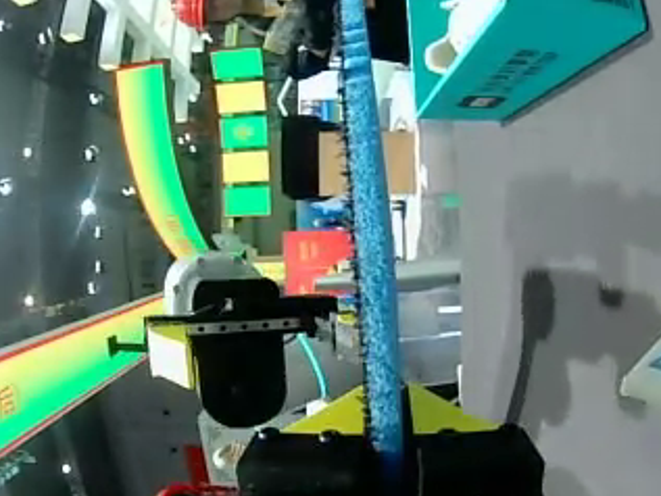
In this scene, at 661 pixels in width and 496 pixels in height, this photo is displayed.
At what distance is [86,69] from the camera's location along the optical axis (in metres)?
5.936

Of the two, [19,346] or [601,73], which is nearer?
[601,73]

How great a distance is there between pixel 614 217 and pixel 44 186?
6735 mm

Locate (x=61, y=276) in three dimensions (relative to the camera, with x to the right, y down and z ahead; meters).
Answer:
(-4.091, 0.460, 5.799)

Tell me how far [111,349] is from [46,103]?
3.851 m

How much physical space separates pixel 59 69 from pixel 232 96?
314.4 centimetres

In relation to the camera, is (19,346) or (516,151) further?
(19,346)

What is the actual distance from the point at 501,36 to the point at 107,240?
755.4cm

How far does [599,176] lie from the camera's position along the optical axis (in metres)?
0.380

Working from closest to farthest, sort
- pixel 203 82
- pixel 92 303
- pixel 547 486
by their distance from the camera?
pixel 547 486 → pixel 92 303 → pixel 203 82

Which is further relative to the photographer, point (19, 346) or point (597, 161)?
point (19, 346)

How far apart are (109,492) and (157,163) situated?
5766mm

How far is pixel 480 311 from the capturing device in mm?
783

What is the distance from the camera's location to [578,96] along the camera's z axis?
40.1cm

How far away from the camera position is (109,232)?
22.416 feet

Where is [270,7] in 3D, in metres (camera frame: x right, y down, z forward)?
(-0.219, -0.781, 1.289)

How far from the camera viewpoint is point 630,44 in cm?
29.5

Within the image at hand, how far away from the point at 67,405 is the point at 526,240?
6.569 m

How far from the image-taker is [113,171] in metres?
6.831

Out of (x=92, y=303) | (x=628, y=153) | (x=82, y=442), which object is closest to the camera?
(x=628, y=153)

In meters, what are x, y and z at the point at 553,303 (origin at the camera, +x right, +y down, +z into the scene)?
(0.276, 0.072, 0.499)

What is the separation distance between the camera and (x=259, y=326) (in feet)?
0.942

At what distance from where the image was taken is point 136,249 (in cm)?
751.5
